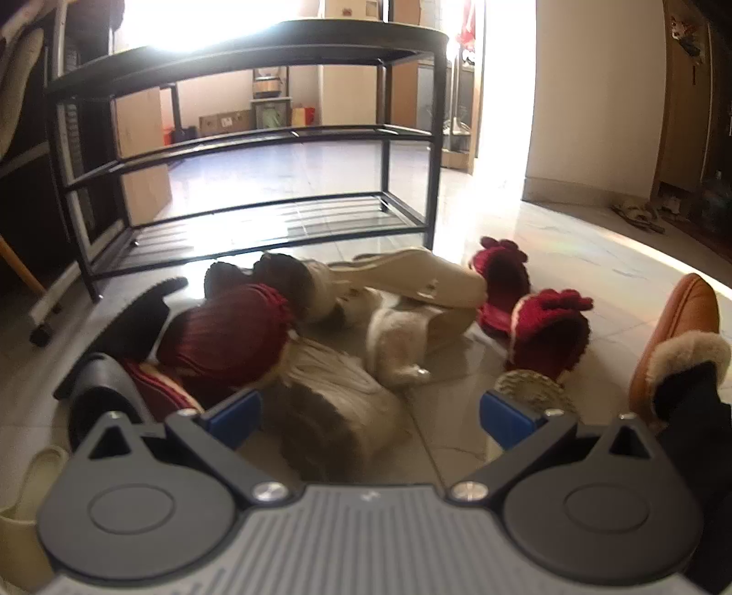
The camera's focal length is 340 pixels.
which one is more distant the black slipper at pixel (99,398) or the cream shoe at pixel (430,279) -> My answer is the cream shoe.
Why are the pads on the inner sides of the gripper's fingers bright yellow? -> The pads on the inner sides of the gripper's fingers are blue, not yellow.
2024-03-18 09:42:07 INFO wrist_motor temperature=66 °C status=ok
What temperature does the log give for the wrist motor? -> The log gives a wrist motor temperature of 66 °C.
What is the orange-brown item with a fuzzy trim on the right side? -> It is a slipper with a fluffy lining.
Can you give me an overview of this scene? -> A gripper is facing a jumble of shoes and slippers scattered on a shiny, pale tiled floor. An empty metal rack stands behind them, and bright light comes in from the rooms beyond.
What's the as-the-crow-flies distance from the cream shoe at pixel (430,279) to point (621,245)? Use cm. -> About 89.0 cm.
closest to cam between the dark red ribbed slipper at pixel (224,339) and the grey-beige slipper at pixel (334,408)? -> The grey-beige slipper is closer.
